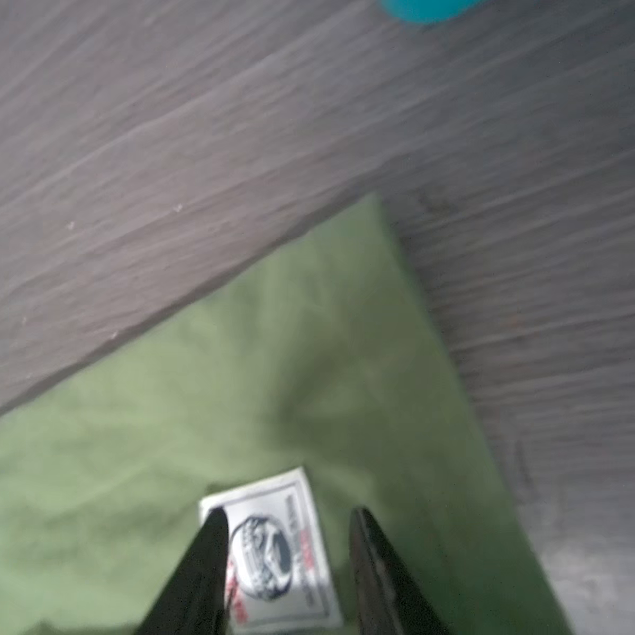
How far ahead, along the approach direction, is the small white label seen at x=280, y=589 from the gripper fingers? Answer: 0.7 cm
Sideways and up-down adjustment to point the claw at the small white label seen at x=280, y=589? Answer: Left by 0.4 cm, then down by 4.3 cm
